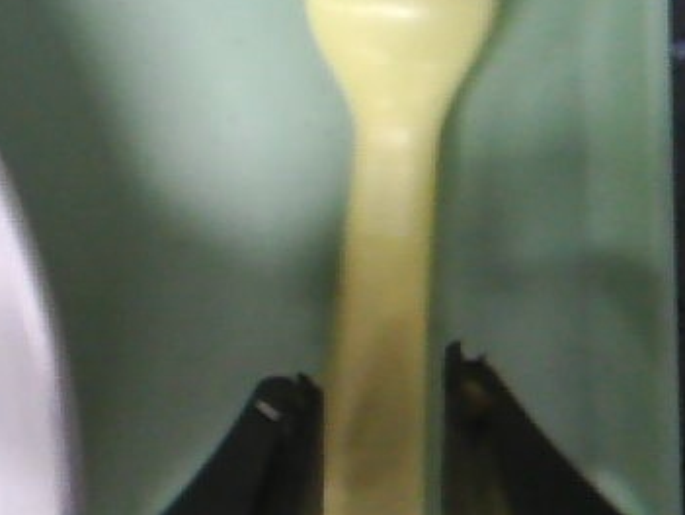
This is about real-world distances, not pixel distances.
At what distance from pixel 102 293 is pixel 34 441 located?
2.5cm

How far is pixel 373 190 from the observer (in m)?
0.13

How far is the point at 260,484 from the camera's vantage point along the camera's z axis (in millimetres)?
89

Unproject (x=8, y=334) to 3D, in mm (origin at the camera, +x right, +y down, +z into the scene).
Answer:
(-44, 10, 128)

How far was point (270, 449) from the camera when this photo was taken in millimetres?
95

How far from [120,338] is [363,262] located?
0.04 metres

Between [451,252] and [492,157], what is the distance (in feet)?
0.05

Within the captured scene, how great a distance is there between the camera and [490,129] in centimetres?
13.8

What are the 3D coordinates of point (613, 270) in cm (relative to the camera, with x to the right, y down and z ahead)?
(3.9, 0.2, 13.9)

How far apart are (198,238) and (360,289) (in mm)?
27

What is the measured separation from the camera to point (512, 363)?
144 millimetres

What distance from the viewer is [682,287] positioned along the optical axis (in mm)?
143

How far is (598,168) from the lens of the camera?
0.452 ft

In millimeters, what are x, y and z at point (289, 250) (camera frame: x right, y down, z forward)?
(-8, -1, 143)

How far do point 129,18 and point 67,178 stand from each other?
2.5cm

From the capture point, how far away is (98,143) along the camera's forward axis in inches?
5.58

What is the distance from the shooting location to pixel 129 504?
0.15 m

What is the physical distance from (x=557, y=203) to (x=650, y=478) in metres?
0.04
